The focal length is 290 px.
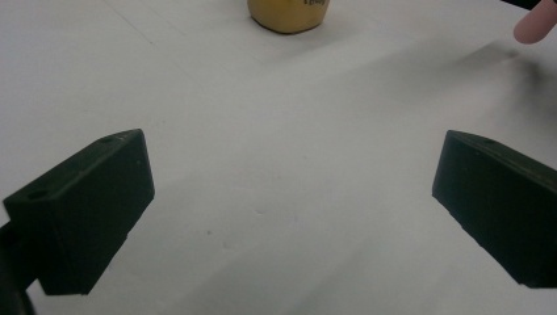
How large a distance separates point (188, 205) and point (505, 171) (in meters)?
0.127

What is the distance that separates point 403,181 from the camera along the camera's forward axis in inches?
6.82

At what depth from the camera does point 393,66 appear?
0.269 meters

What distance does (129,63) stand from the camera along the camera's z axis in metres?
0.215

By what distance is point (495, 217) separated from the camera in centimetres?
7.1

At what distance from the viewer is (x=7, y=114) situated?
0.166 metres

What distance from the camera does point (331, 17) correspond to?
1.069 ft

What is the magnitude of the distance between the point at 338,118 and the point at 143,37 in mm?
180

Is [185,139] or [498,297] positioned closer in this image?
[498,297]

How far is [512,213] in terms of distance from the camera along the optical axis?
0.067 metres

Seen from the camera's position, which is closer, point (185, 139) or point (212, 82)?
point (185, 139)

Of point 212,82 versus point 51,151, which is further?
point 212,82

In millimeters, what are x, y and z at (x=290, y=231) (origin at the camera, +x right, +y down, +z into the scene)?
(6, 37, 142)

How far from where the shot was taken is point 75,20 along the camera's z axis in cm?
24.8

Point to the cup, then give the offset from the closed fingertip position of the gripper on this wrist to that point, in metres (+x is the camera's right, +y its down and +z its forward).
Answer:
(287, 15), offset (0.003, -0.128, 0.156)

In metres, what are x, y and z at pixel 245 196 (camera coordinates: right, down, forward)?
(-0.018, 0.020, 0.152)

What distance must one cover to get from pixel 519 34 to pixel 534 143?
0.479ft

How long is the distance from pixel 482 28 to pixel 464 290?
0.381 meters
